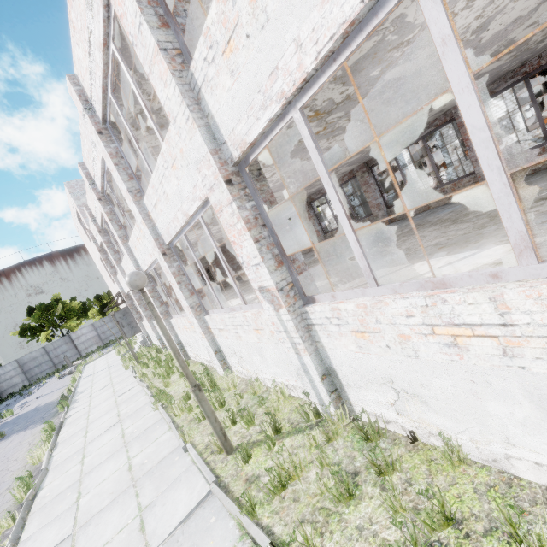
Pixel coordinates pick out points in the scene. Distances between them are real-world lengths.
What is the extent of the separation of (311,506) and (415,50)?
5.94 m

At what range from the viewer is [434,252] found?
5.90m

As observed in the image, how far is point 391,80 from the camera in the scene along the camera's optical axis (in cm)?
436

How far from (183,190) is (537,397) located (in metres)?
5.48

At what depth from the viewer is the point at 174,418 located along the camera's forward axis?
274 inches

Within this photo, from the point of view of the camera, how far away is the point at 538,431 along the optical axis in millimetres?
2227

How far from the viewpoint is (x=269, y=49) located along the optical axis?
2557 mm

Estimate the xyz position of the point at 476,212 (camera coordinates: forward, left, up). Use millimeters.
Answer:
(7562, -5613, 1690)

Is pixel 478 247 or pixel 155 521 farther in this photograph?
pixel 478 247

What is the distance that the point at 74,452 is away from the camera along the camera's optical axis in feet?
25.7

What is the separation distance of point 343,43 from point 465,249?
178 inches

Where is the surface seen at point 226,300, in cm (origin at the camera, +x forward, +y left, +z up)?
(1468, 255, -145)

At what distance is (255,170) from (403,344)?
3.00m

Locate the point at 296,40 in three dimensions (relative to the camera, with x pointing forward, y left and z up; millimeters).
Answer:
(2334, -193, 1988)

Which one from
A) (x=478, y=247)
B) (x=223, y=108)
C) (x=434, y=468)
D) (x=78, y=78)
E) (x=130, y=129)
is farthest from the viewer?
(x=78, y=78)

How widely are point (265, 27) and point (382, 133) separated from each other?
699cm

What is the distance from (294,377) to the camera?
16.7 ft

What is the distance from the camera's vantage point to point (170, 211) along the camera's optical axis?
242 inches

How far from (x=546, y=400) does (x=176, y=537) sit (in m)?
4.46

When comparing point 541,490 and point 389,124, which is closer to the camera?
point 541,490

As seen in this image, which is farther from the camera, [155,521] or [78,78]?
[78,78]

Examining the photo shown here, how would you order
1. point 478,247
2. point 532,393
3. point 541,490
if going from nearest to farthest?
point 532,393 → point 541,490 → point 478,247

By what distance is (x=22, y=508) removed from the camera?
5.89m
